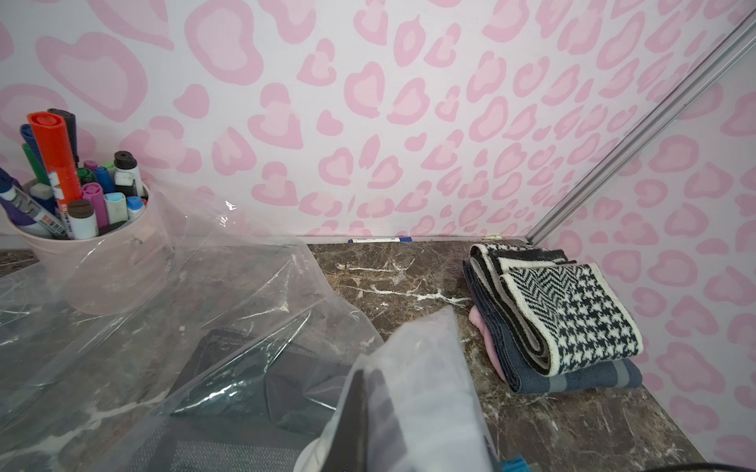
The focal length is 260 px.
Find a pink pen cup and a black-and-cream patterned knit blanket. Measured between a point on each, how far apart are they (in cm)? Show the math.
Pink pen cup: pixel (93, 195), depth: about 21.5 cm
Black-and-cream patterned knit blanket: pixel (571, 323), depth: about 41.3 cm
Offset across the image: about 56.4 cm
Depth offset = 41.3 - 21.5 = 19.8 cm
Straight-line distance = sqrt(offset across the image^2 + depth offset^2) = sqrt(56.4^2 + 19.8^2) = 59.8 cm
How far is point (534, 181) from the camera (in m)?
0.60
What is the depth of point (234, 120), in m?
0.32
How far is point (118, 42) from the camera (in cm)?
24.0
